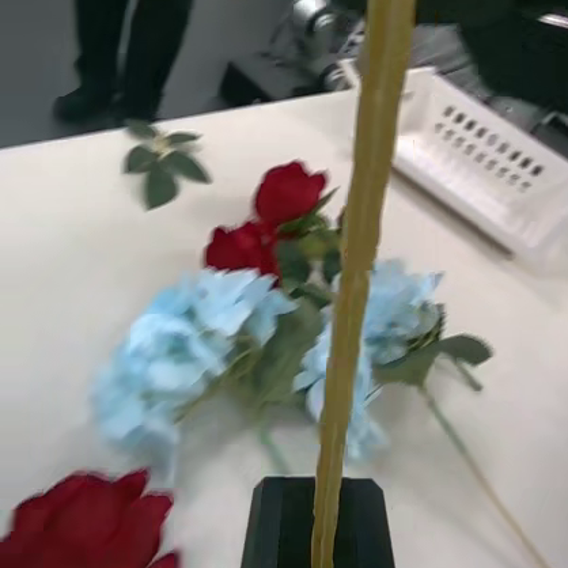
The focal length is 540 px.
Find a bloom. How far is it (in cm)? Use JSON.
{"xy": [247, 246], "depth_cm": 44.7}
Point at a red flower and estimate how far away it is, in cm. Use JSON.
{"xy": [288, 192], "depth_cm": 53.9}
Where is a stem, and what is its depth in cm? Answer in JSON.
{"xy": [431, 404], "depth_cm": 49.1}
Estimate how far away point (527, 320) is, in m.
0.685
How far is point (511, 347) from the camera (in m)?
0.622
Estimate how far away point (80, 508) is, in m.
0.244
